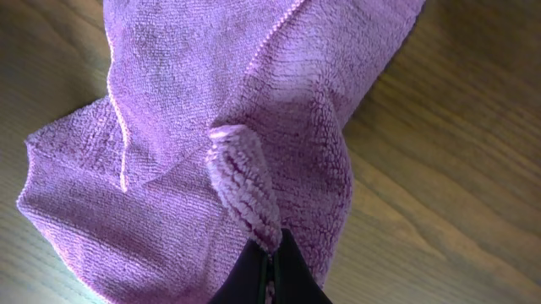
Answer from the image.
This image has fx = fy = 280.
what depth is the spot at (539, 192) at
Answer:
183 millimetres
Compute the depth of the spot at (308, 96) in camera coordinates.
Answer:
154 millimetres
the camera and the spot at (93, 143) more than 110 millimetres apart? Return a boolean.
Answer:
true
How far is the spot at (474, 157) from where the picture was taken?
Answer:
180 millimetres
Guess how far the spot at (527, 190) is from the lens.
Answer:
183 millimetres
What depth does the camera see the spot at (118, 136) at?
Answer:
177 millimetres
Quick one: depth of the spot at (32, 171)?
Answer:
183 millimetres
